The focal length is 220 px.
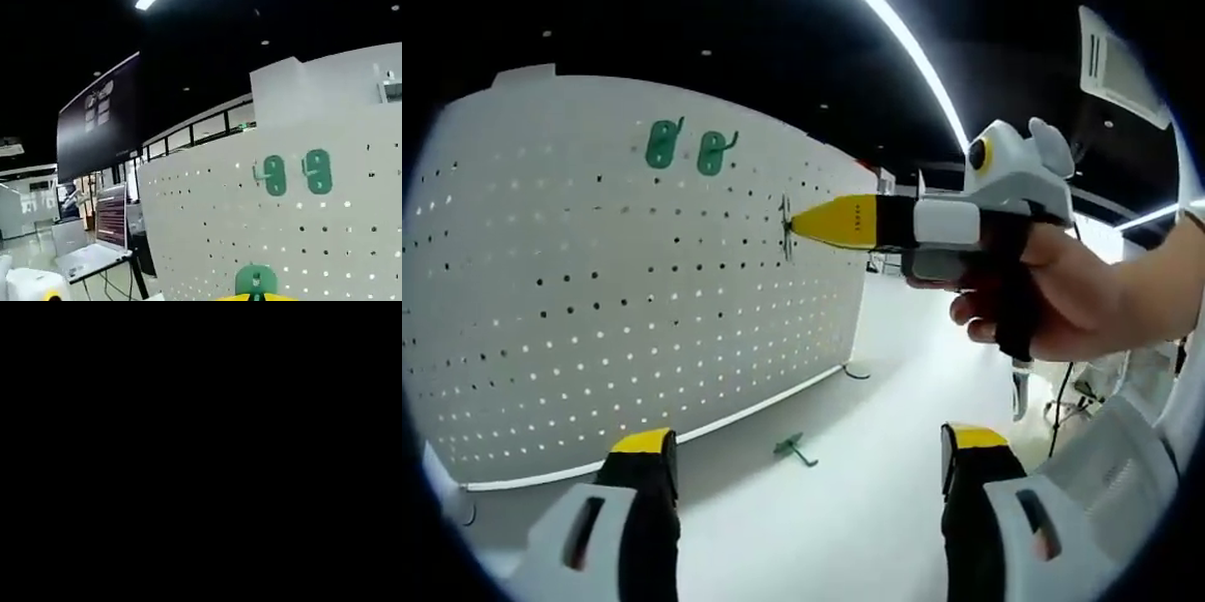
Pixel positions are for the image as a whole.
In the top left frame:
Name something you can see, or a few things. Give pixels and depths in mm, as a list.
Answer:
- mounted hooks (319,171): 190 mm

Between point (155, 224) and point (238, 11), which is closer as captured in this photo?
point (155, 224)

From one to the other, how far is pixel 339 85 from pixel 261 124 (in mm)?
1170

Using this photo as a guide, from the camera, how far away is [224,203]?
0.284 m

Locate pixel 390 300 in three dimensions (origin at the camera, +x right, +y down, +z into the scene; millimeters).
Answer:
(181, 143, 114)

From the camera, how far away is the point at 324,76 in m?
2.330

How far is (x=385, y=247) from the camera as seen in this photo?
0.132 m

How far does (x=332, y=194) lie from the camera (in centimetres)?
17.9

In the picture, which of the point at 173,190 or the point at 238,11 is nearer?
the point at 173,190

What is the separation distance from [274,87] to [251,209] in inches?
113.23

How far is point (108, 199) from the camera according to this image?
853 mm

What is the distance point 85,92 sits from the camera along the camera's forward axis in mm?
820

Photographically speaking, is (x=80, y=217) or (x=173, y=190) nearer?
(x=173, y=190)

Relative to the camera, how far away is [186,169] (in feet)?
1.133

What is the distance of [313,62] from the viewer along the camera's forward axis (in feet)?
8.025

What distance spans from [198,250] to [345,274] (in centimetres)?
23.1

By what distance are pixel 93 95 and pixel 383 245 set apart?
3.054ft

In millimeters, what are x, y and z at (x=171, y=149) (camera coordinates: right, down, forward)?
(-713, -38, 5278)
